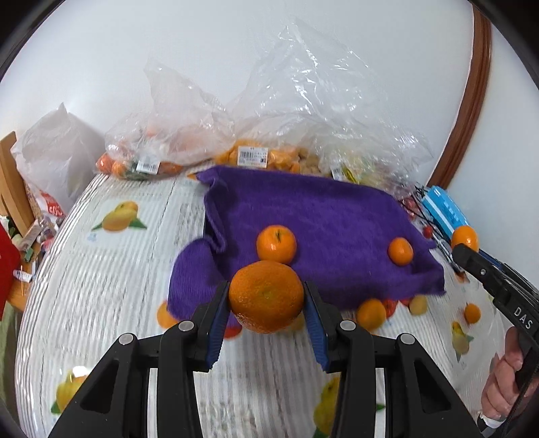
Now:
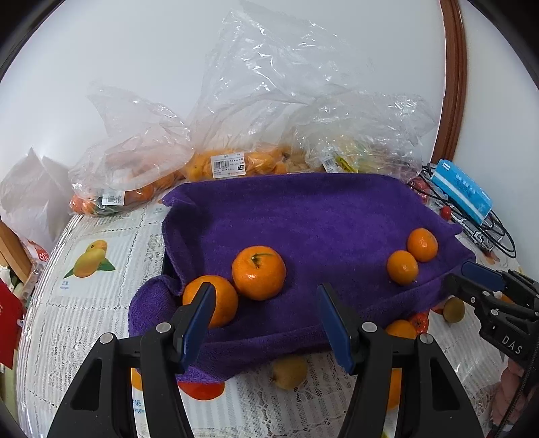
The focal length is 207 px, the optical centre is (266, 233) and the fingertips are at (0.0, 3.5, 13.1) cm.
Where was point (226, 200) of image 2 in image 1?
[250, 186]
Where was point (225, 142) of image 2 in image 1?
[255, 137]
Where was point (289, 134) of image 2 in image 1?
[308, 140]
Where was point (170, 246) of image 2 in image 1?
[210, 215]
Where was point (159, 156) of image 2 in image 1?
[202, 139]
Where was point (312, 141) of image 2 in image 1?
[327, 151]
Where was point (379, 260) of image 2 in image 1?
[364, 256]
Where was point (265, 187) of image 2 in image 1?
[283, 181]
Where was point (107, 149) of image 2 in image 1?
[151, 121]
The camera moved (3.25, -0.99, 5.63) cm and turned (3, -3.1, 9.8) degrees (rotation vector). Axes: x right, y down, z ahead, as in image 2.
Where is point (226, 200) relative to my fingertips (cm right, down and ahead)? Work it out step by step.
In image 1: (250, 186)
Lens distortion: small
Without the rotation = (250, 186) rotated by (-3, 3.1, -9.8) degrees = (255, 200)
Disparity in x = 255 − 226 = 29 px
Pixels from centre = 255 − 266 = -11 px
Depth = (focal length × move right − pixels from centre × move ahead) / disparity = (207 × 3.25 − (-11) × 5.63) / 29 = (672.75 − (-61.93)) / 29 = 734.68 / 29 = 25.3 cm
Right of the camera ≈ -4.9 cm
Down from the camera ≈ -4.2 cm
From the fingertips = (right, down, depth) − fingertips = (-4.9, -4.2, 25.3) − (0.0, 3.5, 13.1) = (-4.9, -7.7, 12.2) cm
If I closed now, would that point be between the fingertips? no
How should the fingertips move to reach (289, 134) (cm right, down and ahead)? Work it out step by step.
In image 1: (308, 140)
Lens distortion: too large to triangulate
Estimated depth ≈ 29.1 cm
Right of the camera ≈ 3.5 cm
Down from the camera ≈ -15.2 cm
From the fingertips = (right, down, depth) − fingertips = (3.5, -15.2, 29.1) − (0.0, 3.5, 13.1) = (3.5, -18.7, 16.0) cm
If I closed now, would that point be between the fingertips? no
